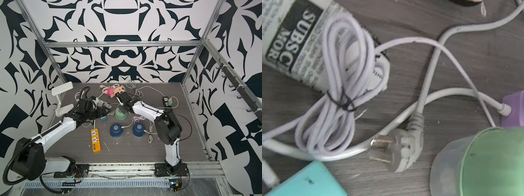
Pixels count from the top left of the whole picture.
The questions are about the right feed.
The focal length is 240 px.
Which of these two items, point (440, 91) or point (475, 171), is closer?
point (475, 171)

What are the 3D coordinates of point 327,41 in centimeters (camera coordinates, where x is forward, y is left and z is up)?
(17.3, 3.8, 3.2)

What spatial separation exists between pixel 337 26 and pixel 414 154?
10.4 cm

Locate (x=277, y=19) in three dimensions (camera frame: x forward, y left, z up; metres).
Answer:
(0.173, 0.066, 0.042)

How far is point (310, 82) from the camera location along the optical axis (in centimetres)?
18.2

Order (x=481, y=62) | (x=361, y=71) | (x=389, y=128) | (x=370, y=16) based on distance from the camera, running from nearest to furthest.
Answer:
(x=361, y=71), (x=389, y=128), (x=370, y=16), (x=481, y=62)

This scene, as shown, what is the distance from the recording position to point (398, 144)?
0.198 metres

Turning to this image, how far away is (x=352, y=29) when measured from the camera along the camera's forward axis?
6.68 inches

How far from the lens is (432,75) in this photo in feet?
0.841

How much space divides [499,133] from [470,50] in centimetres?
14.5

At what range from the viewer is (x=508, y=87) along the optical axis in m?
0.312

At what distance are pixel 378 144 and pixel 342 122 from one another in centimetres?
3.2

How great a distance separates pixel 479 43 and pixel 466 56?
0.033 metres

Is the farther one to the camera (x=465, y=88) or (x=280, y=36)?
(x=465, y=88)

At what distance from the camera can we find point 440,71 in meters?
0.271

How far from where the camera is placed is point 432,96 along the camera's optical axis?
9.88 inches

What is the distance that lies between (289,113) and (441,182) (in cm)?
12.9

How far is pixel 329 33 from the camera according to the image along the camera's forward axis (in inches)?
6.88

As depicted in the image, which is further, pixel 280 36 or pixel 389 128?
pixel 389 128

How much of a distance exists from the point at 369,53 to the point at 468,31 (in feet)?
0.588

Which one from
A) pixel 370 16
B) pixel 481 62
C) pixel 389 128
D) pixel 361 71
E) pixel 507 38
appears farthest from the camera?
pixel 507 38

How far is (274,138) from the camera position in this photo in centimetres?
19.4

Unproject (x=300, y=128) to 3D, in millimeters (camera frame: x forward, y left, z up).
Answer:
(182, 60, -21)
